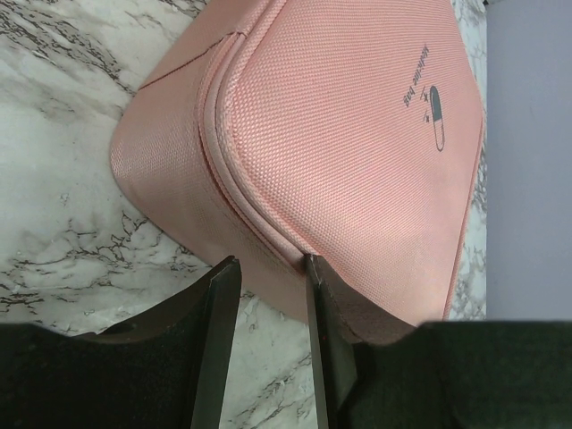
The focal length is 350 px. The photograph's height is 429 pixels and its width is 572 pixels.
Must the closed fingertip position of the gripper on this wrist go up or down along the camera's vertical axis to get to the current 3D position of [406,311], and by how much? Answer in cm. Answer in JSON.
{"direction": "down", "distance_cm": 3.4}

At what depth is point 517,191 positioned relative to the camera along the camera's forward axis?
71.4cm

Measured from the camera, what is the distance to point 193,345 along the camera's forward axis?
0.245ft

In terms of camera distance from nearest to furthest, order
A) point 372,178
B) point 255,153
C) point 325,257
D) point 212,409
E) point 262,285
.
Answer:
point 212,409 → point 255,153 → point 325,257 → point 372,178 → point 262,285

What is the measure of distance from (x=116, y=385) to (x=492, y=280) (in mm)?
831

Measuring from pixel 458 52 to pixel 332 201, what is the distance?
19.3cm

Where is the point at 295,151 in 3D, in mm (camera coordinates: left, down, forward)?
(-2, -25, 131)

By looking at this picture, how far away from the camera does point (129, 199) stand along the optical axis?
0.181 meters

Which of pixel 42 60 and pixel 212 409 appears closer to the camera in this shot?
pixel 212 409

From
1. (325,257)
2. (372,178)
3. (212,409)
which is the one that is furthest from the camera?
(372,178)

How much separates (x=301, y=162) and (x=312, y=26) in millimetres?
56

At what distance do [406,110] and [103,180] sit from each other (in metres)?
0.164

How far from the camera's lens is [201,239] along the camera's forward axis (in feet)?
0.570

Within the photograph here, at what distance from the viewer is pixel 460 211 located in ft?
0.857

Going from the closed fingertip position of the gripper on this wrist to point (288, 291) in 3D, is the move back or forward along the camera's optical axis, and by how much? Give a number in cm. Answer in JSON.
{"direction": "forward", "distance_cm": 3.3}

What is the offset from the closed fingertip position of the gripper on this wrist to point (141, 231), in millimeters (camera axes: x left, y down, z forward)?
(72, -12, 37)

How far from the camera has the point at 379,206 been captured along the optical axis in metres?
0.172

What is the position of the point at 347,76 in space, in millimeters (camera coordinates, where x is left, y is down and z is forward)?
(-26, -63, 154)

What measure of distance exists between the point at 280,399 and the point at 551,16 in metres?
0.883

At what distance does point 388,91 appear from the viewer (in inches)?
7.06

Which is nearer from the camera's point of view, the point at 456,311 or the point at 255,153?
the point at 255,153

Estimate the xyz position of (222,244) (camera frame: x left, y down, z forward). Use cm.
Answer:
(3.2, 1.2, 16.7)

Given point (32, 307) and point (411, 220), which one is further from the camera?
point (411, 220)

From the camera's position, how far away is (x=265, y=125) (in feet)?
0.400

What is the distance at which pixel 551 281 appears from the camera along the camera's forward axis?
0.671 metres

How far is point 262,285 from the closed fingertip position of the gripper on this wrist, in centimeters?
5.2

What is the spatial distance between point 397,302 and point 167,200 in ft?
0.426
